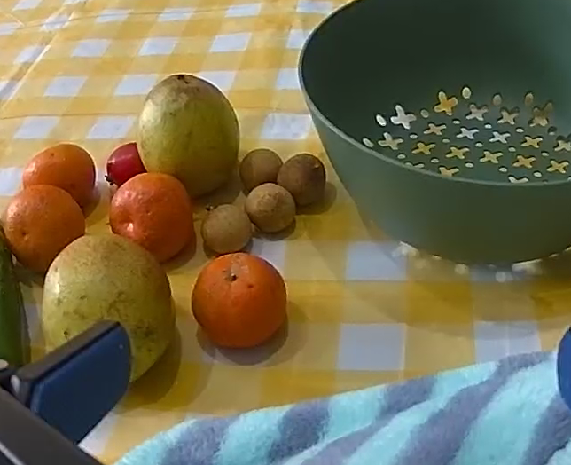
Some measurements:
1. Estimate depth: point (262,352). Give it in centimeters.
30.8
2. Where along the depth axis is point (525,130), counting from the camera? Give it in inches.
15.5
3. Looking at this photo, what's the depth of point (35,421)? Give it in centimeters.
7.9
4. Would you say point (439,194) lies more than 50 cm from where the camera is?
no
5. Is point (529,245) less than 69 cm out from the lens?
yes
